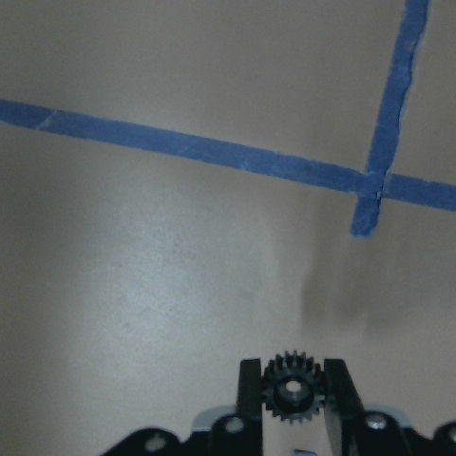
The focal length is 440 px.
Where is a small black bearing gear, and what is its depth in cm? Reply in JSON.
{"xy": [292, 380], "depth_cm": 15.2}
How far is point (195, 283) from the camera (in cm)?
19.4
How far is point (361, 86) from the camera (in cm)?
17.0
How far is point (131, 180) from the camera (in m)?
0.190
